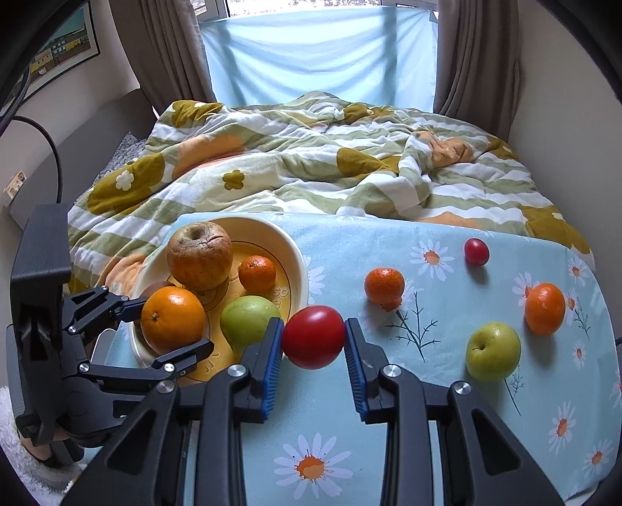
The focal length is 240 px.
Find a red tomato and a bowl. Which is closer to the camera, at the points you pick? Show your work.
Red tomato: pixel (314, 334), depth ≈ 10.5 cm
Bowl: pixel (253, 236), depth ≈ 26.6 cm
Comparison: 10.5 < 26.6
Closer to the camera: red tomato
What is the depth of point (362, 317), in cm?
21.9
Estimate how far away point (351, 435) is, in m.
0.159
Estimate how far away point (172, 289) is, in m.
0.169
